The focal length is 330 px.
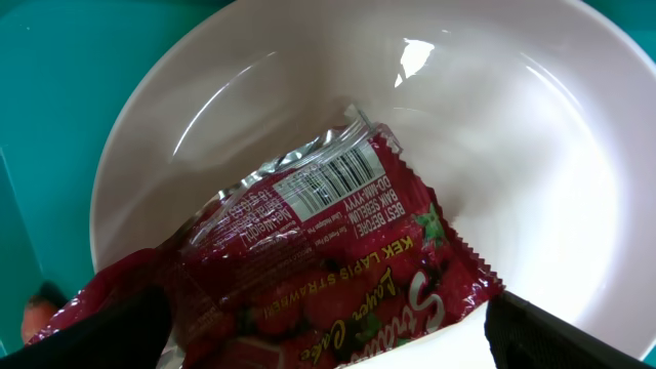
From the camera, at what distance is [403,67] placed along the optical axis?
95 millimetres

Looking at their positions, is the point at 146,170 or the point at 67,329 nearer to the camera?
the point at 67,329

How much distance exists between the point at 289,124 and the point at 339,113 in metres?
0.02

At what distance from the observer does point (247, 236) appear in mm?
84

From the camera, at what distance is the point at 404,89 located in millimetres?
98

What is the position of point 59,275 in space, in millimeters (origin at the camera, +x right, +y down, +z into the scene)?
(-111, 37, 135)

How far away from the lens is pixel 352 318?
0.08 metres

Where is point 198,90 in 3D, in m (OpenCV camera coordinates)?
(-0.036, -0.026, 0.092)

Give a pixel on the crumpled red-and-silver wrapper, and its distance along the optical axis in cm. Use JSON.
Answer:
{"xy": [328, 260], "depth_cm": 8.5}

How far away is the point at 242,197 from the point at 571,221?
0.11 m

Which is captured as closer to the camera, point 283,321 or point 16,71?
point 283,321

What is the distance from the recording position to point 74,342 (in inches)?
2.43

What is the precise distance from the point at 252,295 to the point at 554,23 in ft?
0.32

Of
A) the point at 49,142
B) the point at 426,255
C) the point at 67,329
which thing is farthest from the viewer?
the point at 49,142

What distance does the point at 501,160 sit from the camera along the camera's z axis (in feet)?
0.34

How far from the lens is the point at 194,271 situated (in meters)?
0.09

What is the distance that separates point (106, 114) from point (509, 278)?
152 millimetres

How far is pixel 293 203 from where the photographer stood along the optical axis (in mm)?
85
